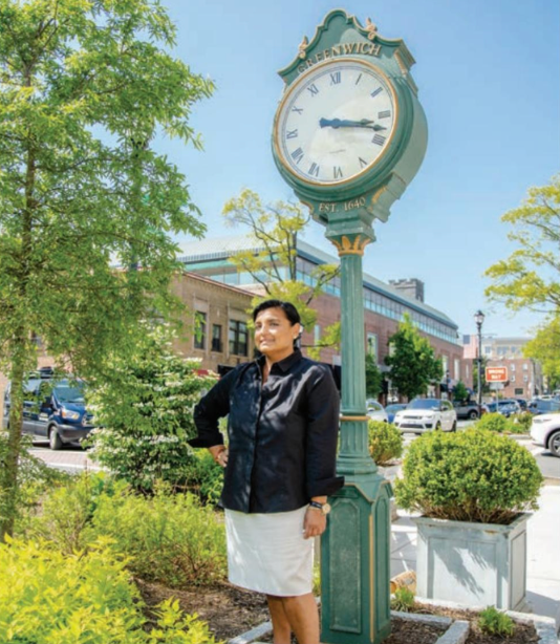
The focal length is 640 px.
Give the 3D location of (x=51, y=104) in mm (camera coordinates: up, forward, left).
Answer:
(1383, 4094, 1450)

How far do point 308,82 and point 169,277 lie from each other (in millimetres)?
1623

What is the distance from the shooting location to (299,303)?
27.2 metres

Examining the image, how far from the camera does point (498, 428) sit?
1939 centimetres

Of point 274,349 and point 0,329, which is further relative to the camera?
point 0,329

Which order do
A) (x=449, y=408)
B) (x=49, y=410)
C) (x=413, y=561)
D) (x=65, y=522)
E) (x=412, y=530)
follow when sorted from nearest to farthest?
(x=65, y=522) < (x=413, y=561) < (x=412, y=530) < (x=49, y=410) < (x=449, y=408)

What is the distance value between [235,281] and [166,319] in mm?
39721

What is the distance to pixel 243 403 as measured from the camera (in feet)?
10.8

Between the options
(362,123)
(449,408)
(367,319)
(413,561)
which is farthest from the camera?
(367,319)

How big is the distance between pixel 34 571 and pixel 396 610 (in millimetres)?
2516

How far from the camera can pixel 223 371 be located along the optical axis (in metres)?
34.7

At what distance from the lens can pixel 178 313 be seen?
470 centimetres

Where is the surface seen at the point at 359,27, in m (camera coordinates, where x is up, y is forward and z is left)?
(1.85, 4.04, -0.50)

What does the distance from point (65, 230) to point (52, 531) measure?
7.71 feet

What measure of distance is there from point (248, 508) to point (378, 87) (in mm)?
2585

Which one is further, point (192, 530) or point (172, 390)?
point (172, 390)

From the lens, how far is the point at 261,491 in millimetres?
3061

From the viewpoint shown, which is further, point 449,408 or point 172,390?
point 449,408

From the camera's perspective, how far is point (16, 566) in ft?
8.49

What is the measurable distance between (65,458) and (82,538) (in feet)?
36.5

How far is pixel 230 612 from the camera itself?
4340mm

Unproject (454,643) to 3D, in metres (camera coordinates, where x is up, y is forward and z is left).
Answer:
(-1.72, 3.45, -0.94)

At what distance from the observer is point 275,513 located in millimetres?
3037
